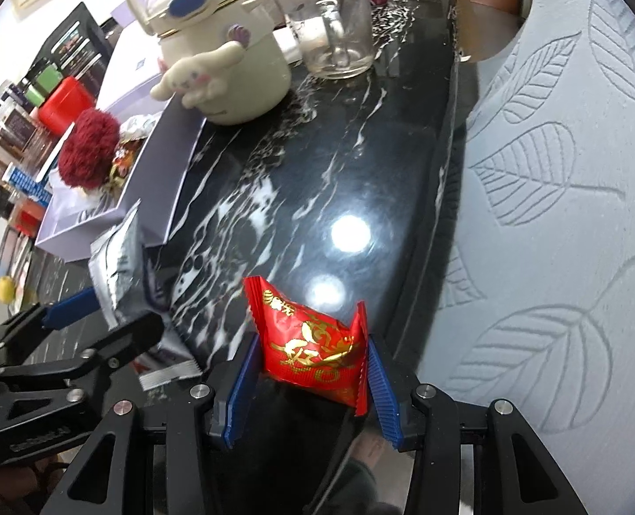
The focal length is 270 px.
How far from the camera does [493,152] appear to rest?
0.205 meters

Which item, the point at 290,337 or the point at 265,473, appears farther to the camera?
the point at 265,473

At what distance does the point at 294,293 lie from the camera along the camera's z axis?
160 mm

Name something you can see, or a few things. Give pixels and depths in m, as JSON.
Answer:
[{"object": "red snack packet", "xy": [315, 345], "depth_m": 0.099}]

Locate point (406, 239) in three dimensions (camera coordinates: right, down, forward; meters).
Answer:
(0.054, -0.011, 0.157)

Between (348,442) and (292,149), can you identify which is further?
(292,149)

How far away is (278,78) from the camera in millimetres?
196

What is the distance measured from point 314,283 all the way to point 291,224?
0.044m

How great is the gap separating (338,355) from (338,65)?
0.252 m

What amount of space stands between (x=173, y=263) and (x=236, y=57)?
0.520 ft

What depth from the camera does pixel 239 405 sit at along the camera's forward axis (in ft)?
0.237

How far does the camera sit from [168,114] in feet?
0.633

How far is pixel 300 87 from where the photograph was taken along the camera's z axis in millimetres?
235

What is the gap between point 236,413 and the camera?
0.069m

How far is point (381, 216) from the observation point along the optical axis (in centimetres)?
16.6

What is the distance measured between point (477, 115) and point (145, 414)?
1.208ft

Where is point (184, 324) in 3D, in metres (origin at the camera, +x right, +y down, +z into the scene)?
(-0.093, 0.047, 0.170)

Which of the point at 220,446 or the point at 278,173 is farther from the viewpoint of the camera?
the point at 278,173
